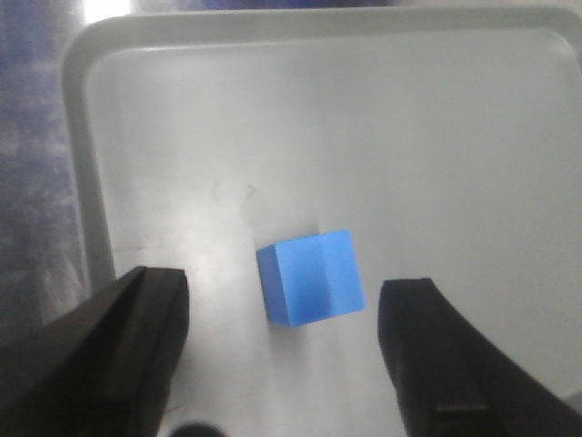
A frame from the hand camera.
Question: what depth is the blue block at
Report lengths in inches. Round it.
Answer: Looks like 8 in.

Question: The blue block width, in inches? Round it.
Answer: My estimate is 2 in.

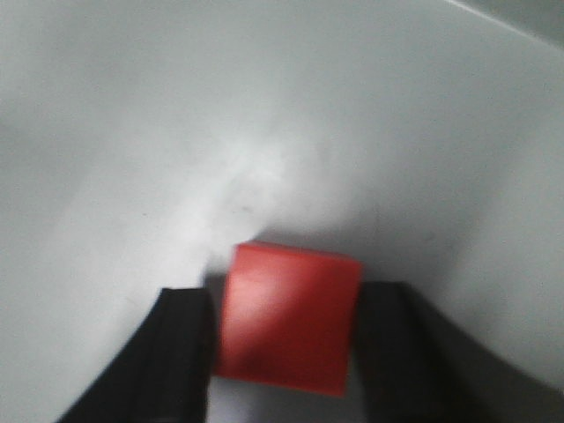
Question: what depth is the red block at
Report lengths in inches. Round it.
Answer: Looks like 4 in.

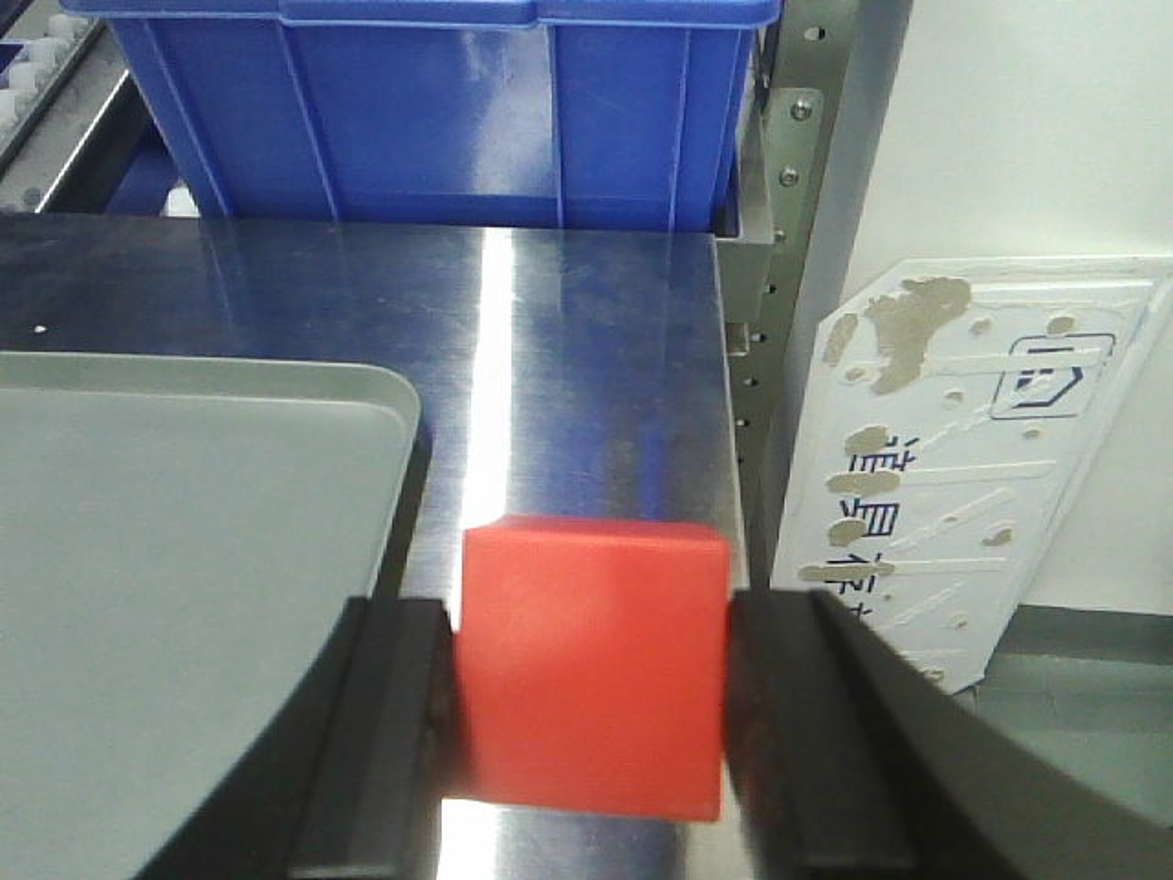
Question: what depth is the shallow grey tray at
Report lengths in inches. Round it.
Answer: Looks like 15 in.

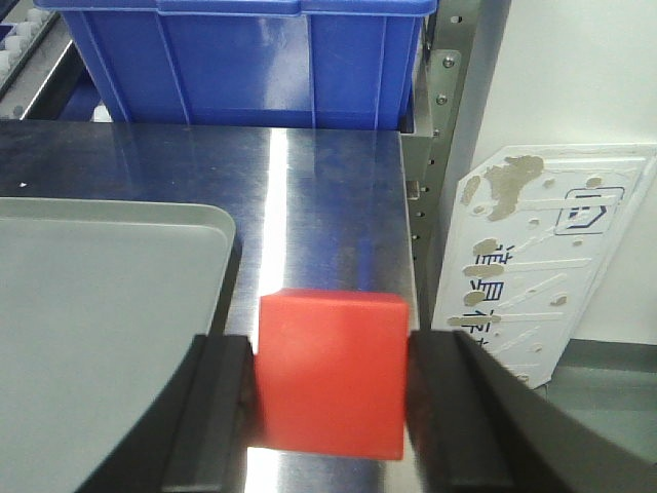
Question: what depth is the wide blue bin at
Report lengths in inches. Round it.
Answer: Looks like 20 in.

